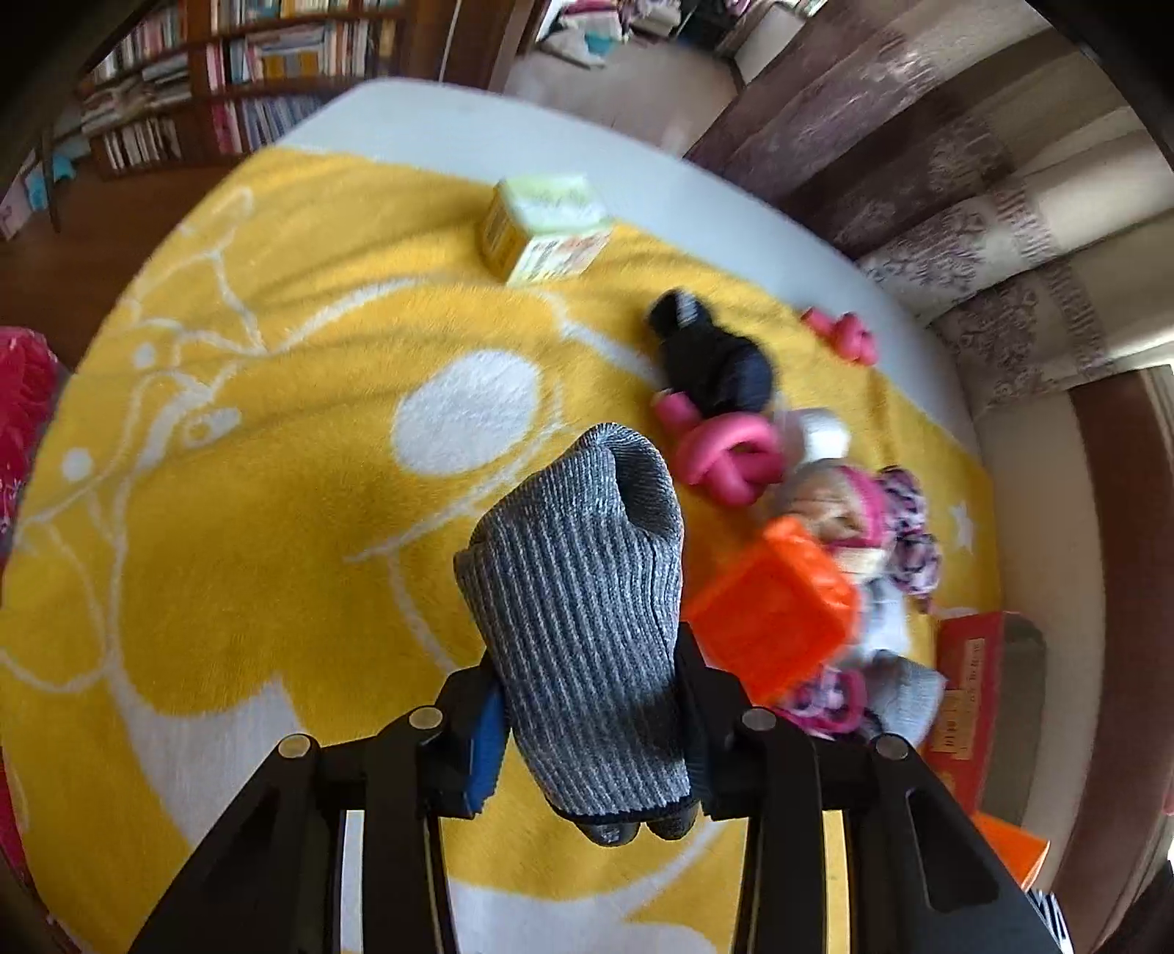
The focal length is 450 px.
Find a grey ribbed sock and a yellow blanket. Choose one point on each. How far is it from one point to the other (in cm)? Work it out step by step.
Grey ribbed sock: pixel (588, 587), depth ≈ 9.8 cm
Yellow blanket: pixel (257, 477), depth ≈ 15.5 cm
Difference across the image ≈ 14.7 cm
Depth difference = 15.5 - 9.8 = 5.7 cm
Distance = sqrt(difference across the image^2 + depth difference^2) = sqrt(14.7^2 + 5.7^2) = 15.8 cm
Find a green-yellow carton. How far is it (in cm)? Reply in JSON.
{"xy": [547, 224], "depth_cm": 19.0}
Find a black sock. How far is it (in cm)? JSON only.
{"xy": [712, 359], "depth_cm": 20.6}
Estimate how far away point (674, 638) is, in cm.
10.0
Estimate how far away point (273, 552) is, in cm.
15.2
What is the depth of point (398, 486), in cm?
17.9
